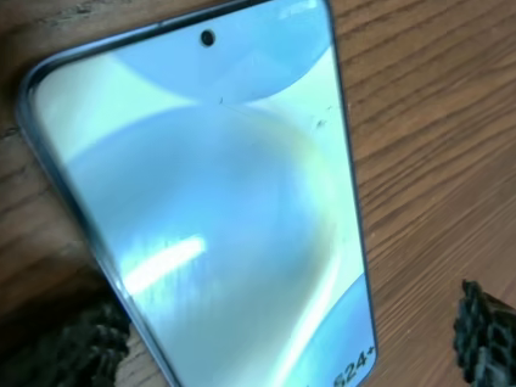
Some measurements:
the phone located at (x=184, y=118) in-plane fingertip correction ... left 0.02 m / up 0.04 m
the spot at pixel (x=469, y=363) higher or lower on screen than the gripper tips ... lower
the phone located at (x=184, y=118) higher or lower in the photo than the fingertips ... higher
